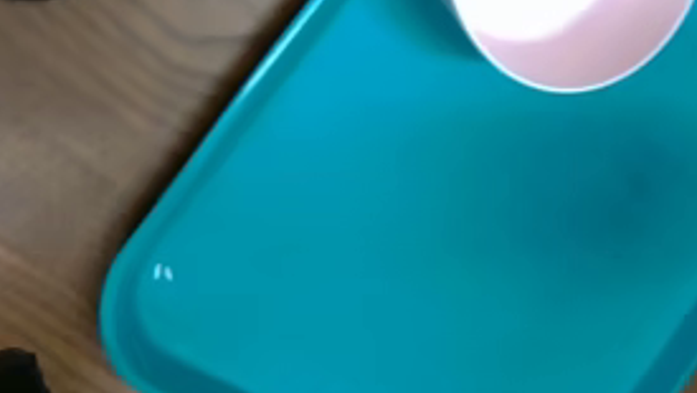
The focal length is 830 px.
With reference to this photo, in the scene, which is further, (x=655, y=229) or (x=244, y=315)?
(x=655, y=229)

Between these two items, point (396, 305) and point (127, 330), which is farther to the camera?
point (396, 305)

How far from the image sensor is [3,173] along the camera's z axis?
1.020 ft

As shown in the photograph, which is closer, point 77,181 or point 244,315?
point 77,181

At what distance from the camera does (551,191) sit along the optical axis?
0.39 meters

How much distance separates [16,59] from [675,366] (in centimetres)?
36.5

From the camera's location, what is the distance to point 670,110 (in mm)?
401

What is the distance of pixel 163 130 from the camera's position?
324mm

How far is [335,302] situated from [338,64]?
0.11 meters

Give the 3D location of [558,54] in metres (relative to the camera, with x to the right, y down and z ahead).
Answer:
(0.089, -0.060, 0.337)

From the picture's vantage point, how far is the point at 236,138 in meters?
0.33

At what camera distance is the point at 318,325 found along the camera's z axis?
0.38m

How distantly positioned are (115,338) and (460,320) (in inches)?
6.25

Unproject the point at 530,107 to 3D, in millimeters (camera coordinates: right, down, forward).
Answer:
(85, -41, 373)

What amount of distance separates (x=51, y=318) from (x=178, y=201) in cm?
6.6

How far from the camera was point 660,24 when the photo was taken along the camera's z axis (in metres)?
0.33

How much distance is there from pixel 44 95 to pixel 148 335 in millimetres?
104

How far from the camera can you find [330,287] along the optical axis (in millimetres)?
371

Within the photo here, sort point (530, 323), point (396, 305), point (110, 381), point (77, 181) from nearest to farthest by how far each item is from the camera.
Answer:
1. point (77, 181)
2. point (110, 381)
3. point (396, 305)
4. point (530, 323)

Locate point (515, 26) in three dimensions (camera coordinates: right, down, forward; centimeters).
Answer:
(7.2, -7.3, 34.3)

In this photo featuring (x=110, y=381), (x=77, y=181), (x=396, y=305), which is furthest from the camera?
(x=396, y=305)

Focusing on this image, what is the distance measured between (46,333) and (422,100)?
17.4 cm

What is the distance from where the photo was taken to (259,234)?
350mm
